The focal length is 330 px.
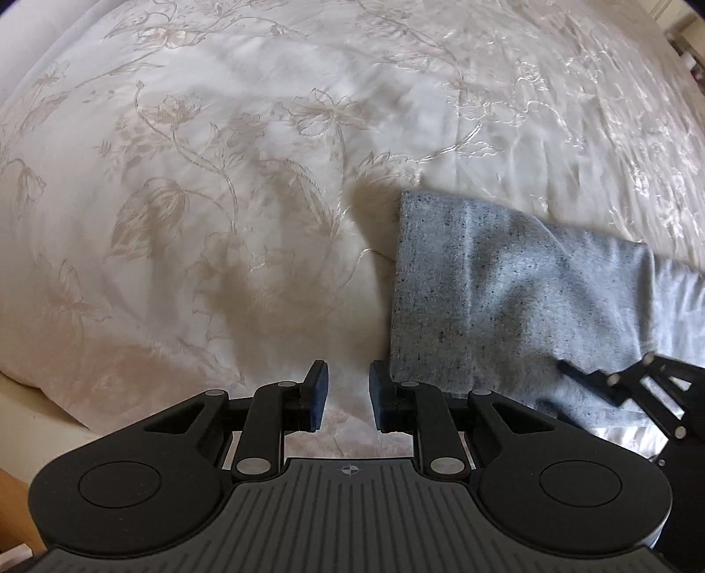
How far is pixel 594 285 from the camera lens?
0.244m

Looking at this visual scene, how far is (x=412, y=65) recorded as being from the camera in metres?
0.273

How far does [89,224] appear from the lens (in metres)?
0.192

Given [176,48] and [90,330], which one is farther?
[176,48]

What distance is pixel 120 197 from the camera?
20.0 centimetres

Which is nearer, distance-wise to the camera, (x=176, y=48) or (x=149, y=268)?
(x=149, y=268)

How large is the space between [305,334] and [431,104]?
0.774 feet

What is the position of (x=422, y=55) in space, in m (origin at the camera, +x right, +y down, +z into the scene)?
(0.080, -0.260, 0.279)

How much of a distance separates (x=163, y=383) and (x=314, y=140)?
0.693ft

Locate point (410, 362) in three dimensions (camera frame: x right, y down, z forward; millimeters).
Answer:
(39, 41, 205)

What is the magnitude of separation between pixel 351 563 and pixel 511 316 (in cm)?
21.9

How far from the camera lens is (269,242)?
0.215m

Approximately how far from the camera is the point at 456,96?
0.271 metres

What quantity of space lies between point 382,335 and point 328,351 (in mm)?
36

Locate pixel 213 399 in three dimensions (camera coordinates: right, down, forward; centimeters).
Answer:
(-4.0, 3.0, 8.9)

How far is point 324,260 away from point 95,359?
7.29 inches

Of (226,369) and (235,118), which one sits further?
(235,118)

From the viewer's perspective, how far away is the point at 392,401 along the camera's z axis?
9.9 cm

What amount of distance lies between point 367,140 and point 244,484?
0.828 feet

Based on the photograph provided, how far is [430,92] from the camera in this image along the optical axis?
0.267 metres

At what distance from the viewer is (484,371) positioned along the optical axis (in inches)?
8.28
